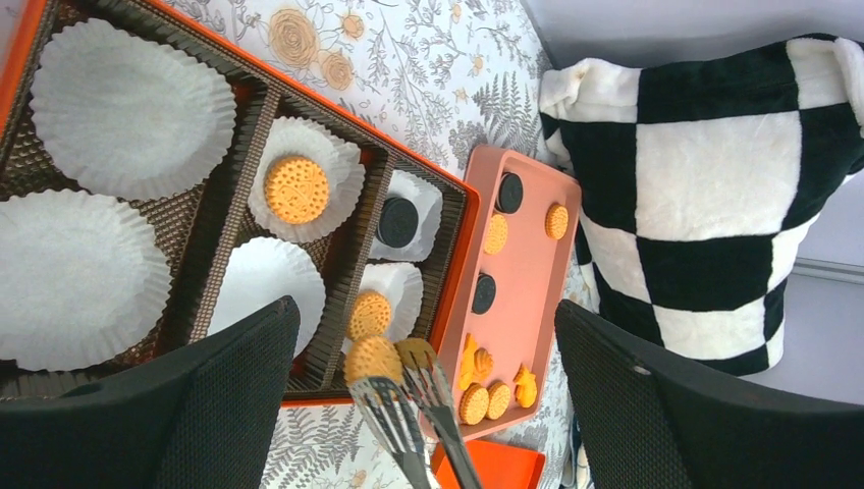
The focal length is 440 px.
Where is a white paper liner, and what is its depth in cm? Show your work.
Location: (133, 106)
Opposite edges: (100, 192), (157, 44)
Size in pixels = sqrt((157 - 100)^2 + (192 - 44)^2) = 159 px
Real size ≈ 8.6 cm
Depth = focal length * real size / size in pixels = 440 * 8.6 / 159 = 23.8 cm
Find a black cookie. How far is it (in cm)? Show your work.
Location: (397, 224)
Opposite edges: (392, 247), (405, 199)
Size in pixels = sqrt((405 - 392)^2 + (247 - 199)^2) = 50 px
Real size ≈ 4.5 cm
Depth = focal length * real size / size in pixels = 440 * 4.5 / 50 = 39.6 cm
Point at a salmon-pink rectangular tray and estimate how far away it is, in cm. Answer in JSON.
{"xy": [514, 330], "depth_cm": 58.3}
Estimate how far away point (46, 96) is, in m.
0.209
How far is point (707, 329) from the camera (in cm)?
66.5
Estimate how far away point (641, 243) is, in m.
0.584
